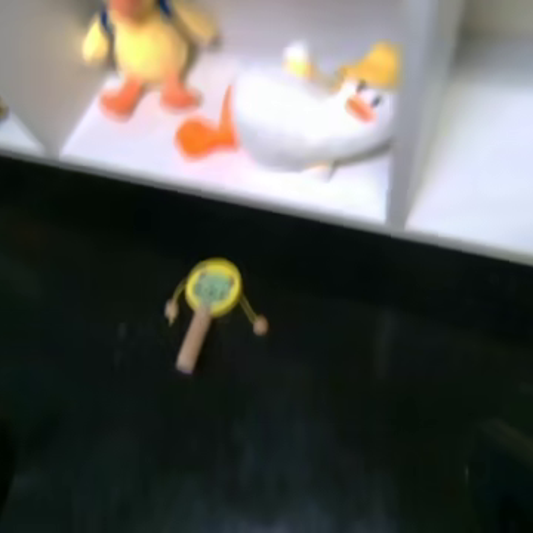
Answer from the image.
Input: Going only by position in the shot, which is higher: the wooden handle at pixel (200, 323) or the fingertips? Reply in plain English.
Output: In the shot, the wooden handle at pixel (200, 323) appears higher than the fingertips.
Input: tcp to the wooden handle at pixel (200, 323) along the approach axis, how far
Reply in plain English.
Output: The gripper's remaining advance to be level with the wooden handle at pixel (200, 323) is 249 mm.
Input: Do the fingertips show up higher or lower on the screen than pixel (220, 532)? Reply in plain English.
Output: The fingertips are higher in the picture.
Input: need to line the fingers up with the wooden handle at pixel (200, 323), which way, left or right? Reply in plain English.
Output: Relative to my fingers, the wooden handle at pixel (200, 323) is on my left.
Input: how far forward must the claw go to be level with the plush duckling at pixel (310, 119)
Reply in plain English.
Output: Projected onto the approach axis, the distance from the fingertips to the plush duckling at pixel (310, 119) comes to 261 mm.
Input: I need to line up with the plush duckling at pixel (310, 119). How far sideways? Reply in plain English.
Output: I need to move sideways to line up with the plush duckling at pixel (310, 119), and the move is 24 mm right.
